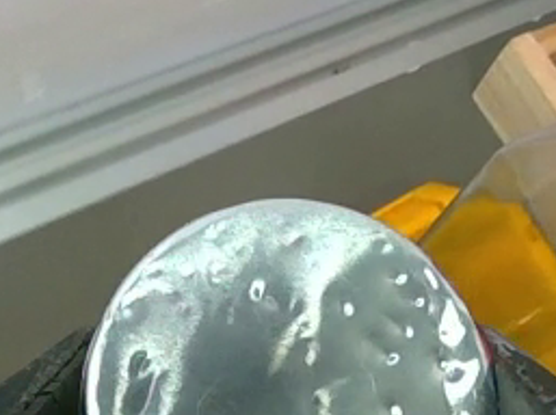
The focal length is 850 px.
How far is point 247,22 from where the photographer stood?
1.714ft

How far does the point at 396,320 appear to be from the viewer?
11.8cm

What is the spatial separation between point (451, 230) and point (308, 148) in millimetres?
176

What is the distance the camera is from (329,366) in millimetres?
115

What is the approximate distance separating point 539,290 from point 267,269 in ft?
0.535

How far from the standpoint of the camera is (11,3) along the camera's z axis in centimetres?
40.3

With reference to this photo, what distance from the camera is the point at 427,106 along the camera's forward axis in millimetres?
486

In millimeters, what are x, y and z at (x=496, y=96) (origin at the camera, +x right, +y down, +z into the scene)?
(122, -62, 474)

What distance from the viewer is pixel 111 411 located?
0.111 metres

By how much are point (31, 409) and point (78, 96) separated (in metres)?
0.410

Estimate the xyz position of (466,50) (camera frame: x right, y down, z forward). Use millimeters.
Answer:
(113, -94, 511)

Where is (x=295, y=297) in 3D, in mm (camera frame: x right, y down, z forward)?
(2, 13, 118)

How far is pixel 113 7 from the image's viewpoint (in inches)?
17.55

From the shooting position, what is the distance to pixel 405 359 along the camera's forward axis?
0.381ft

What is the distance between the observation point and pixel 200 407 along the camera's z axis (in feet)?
0.368
